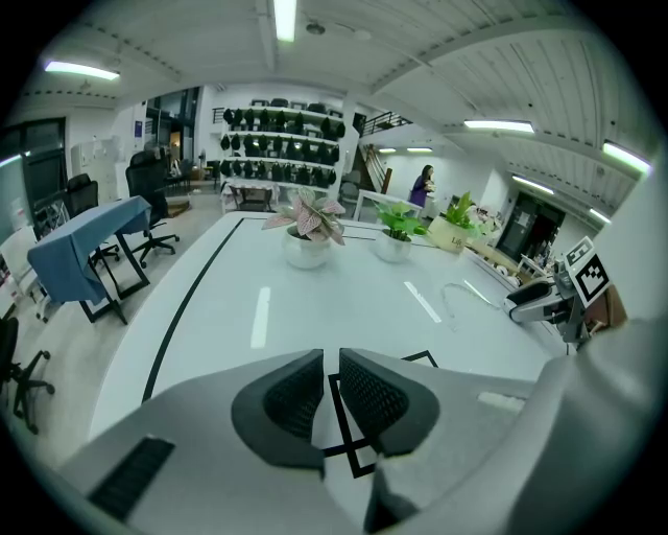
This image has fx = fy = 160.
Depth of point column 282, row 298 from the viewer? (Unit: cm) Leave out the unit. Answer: 15.5
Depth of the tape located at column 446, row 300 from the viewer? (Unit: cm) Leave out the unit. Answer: 20.3
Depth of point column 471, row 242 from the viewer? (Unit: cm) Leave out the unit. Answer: 105.4
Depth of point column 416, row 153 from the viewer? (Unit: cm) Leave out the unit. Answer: 417.8
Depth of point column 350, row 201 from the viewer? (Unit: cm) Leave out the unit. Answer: 343.7
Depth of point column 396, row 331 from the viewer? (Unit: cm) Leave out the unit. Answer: 14.5
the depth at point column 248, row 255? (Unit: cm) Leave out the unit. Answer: 20.4
